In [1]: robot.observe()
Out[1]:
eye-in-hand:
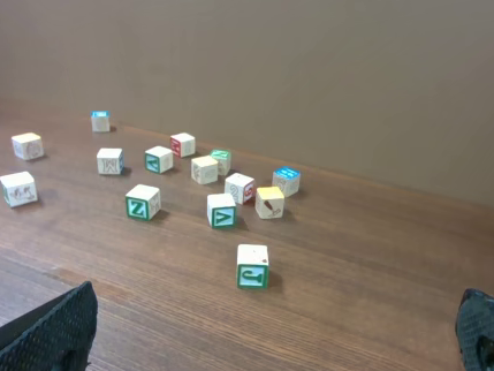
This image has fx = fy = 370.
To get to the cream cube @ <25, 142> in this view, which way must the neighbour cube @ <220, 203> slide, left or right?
Left
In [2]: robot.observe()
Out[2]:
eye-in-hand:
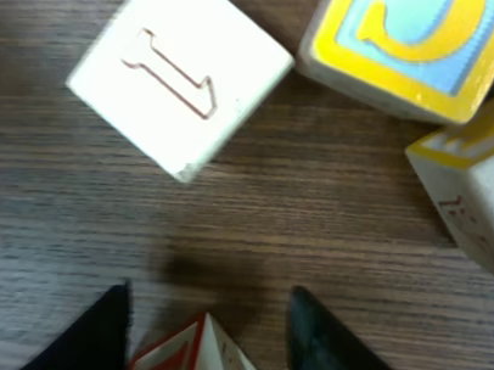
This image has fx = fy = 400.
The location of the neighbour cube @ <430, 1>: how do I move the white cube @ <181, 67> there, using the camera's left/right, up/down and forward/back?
Right: 4.0 centimeters, up: 0.9 centimeters, back: 0.6 centimeters
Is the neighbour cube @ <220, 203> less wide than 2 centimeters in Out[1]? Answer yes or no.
No
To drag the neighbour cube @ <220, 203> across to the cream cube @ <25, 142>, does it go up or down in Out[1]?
Up
